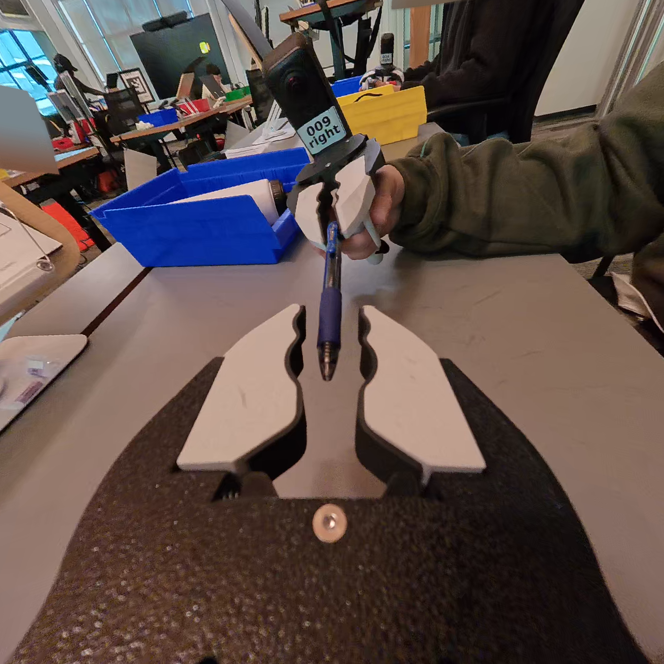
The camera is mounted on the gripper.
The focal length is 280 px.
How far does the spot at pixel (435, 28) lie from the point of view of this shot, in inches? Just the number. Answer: 124.5
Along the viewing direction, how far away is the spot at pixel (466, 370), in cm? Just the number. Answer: 22.8
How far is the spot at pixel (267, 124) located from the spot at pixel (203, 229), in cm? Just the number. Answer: 95.4
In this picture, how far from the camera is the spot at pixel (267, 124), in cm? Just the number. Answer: 107.3
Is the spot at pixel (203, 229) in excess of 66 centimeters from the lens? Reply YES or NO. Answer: NO
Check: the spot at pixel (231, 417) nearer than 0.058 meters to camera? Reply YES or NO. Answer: NO
